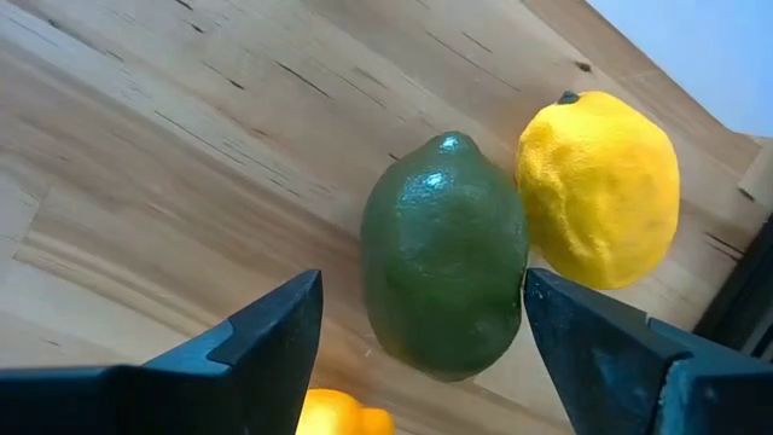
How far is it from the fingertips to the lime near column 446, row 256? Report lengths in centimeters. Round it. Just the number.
1

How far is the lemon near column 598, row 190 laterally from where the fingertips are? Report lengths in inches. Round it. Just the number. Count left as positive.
-2

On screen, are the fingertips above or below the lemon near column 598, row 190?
below

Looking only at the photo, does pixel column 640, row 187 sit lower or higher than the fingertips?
higher

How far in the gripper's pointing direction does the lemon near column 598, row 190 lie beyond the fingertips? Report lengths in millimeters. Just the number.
13

